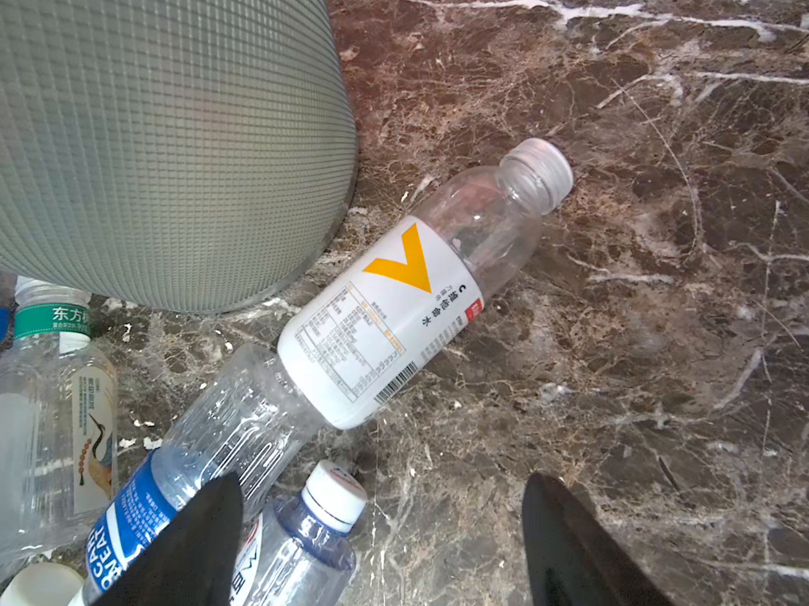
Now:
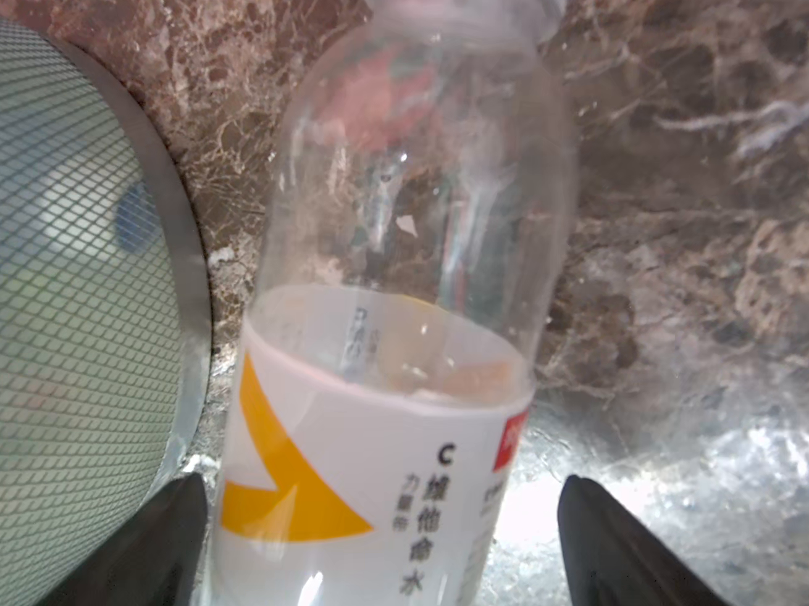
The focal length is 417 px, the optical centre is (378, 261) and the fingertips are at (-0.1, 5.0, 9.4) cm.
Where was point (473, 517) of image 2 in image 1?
[457, 313]
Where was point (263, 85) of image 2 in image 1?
[423, 157]
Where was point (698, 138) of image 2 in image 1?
[578, 267]
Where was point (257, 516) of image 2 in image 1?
[388, 269]
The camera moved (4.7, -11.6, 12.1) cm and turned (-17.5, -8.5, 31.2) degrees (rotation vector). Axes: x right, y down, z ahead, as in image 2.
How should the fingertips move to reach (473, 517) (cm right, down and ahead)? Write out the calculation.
Match in image 1: (457, 313)
Lens distortion: small
Corrected for the turn = (457, 313) rotated by (17.5, 8.5, -31.2) degrees = (505, 120)
Parallax in y = 120 - 517 = -397 px
Pixels from centre = 120 - 261 = -141 px
Depth = (focal length * move down - pixels from centre * move ahead) / parallax = (417 * (-11.6) - (-141) * 12.1) / (-397) = (-4837.2 - (-1706.1)) / (-397) = -3131.1 / (-397) = 7.9 cm
Right of the camera ≈ 1.8 cm
Down from the camera ≈ 4.5 cm
Offset = (right, down, depth) - fingertips = (1.8, 4.5, 7.9) - (-0.1, 5.0, 9.4) = (1.9, -0.5, -1.5) cm
If I closed now, would that point be between the fingertips? maybe
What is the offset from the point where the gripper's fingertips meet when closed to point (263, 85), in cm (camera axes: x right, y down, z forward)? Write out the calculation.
Match in image 1: (423, 157)
Lens distortion: small, but non-square pixels can throw off triangulation
Depth ≈ 14.1 cm
Right of the camera ≈ -3.9 cm
Down from the camera ≈ -5.6 cm
Offset = (right, down, depth) - fingertips = (-3.9, -5.6, 14.1) - (-0.1, 5.0, 9.4) = (-3.8, -10.6, 4.7) cm
If I closed now, would that point be between the fingertips? no
